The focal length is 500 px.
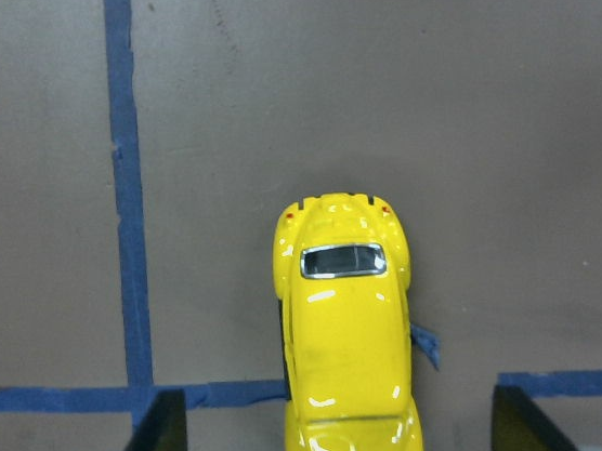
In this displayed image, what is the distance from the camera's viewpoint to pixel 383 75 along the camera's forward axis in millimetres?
184

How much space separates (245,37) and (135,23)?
42 mm

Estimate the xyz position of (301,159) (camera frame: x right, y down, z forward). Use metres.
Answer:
(0.000, -0.025, 0.188)

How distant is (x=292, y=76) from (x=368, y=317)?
0.092 meters

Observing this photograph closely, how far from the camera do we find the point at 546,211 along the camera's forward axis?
186 mm

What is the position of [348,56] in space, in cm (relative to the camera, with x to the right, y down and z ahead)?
(1.7, -6.3, 18.4)

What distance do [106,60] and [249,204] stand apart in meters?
0.077

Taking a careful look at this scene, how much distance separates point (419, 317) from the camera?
191mm

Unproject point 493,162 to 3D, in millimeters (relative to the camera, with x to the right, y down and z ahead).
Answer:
(71, -23, 185)

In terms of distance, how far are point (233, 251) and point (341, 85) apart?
0.244ft

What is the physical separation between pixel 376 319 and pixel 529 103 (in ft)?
0.325

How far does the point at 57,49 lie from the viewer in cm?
18.8

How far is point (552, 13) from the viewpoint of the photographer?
18.0 centimetres

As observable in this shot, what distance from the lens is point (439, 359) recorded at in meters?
0.192

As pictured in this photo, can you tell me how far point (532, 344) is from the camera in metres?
0.189

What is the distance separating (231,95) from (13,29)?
87mm

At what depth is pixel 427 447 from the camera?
19.4 centimetres

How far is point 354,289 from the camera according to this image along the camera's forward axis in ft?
0.526
